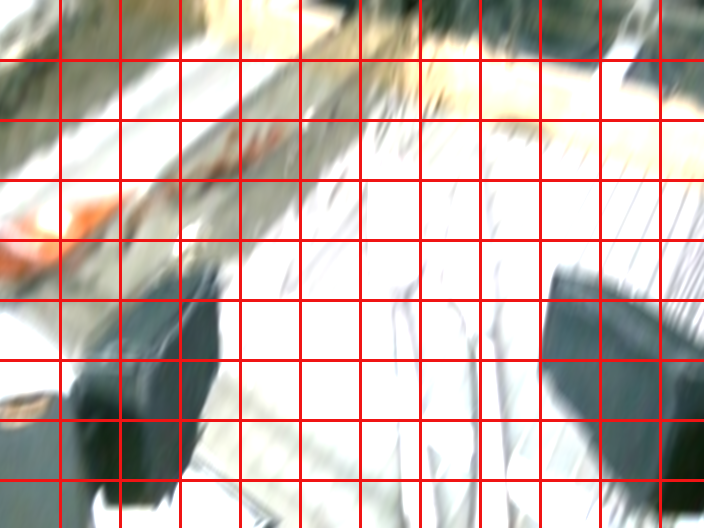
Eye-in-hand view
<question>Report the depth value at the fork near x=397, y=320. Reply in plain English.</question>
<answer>The fork near x=397, y=320 lies at roughly 229 millimetres from the camera.</answer>
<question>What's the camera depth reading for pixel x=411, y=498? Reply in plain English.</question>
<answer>The camera sees pixel x=411, y=498 at a depth of 186 millimetres.</answer>
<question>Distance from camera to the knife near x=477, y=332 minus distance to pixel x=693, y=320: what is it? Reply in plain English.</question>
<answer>With pixel x=693, y=320 set to zero depth, the knife near x=477, y=332 sits at 56 millimetres.</answer>
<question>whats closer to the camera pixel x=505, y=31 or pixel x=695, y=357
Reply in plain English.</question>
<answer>Checking pixel x=505, y=31 against pixel x=695, y=357, the one with less depth is pixel x=695, y=357.</answer>
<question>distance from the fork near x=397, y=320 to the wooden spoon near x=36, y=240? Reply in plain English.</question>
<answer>As the crow flies, the fork near x=397, y=320 to the wooden spoon near x=36, y=240 is 191 millimetres.</answer>
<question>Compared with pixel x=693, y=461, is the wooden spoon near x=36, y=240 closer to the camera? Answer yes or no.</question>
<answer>no</answer>
